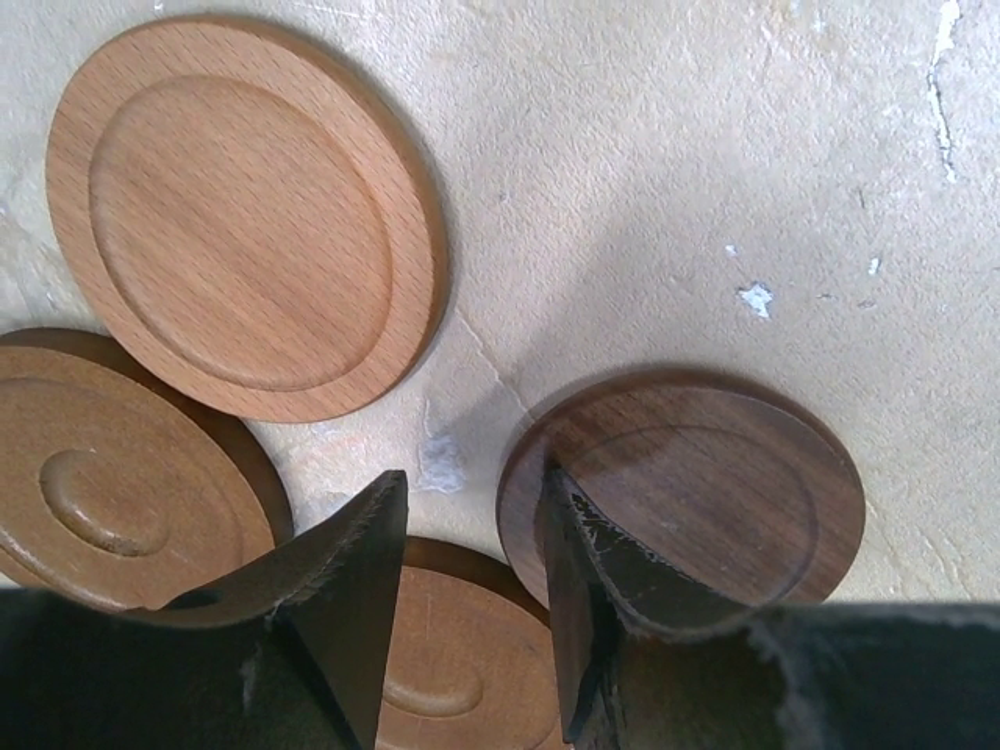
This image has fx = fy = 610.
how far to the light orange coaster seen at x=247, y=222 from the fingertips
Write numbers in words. eight centimetres
